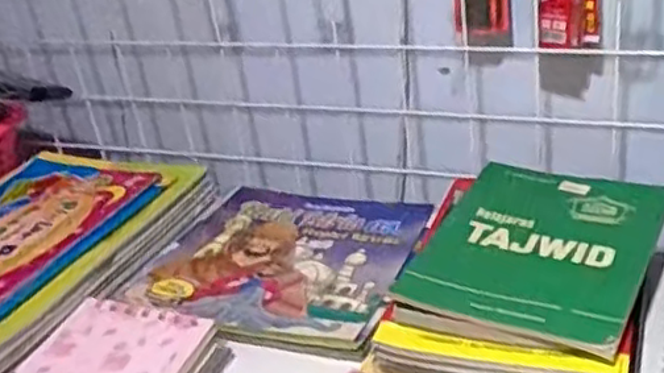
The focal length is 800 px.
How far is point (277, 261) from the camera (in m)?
0.64
